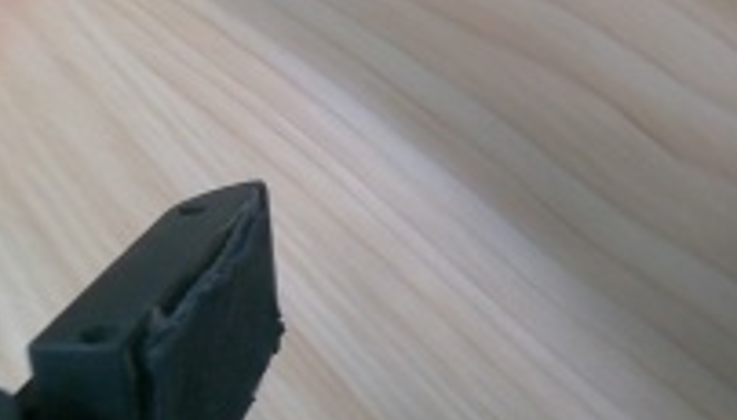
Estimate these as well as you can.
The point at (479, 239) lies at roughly fourteen centimetres from the camera.
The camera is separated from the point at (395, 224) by fourteen centimetres.
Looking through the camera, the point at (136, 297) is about seven centimetres away.
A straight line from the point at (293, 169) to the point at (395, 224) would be two centimetres long.
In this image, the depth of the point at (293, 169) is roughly fifteen centimetres.
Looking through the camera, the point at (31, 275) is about fifteen centimetres away.
